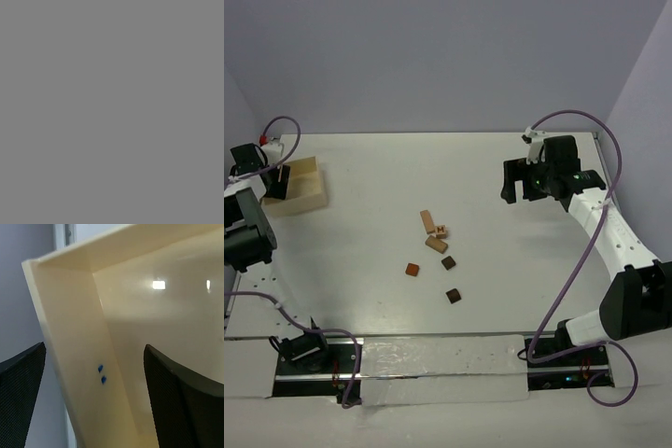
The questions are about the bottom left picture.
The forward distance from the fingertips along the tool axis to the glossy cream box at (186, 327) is 1.0cm.
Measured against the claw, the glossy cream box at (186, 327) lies right.
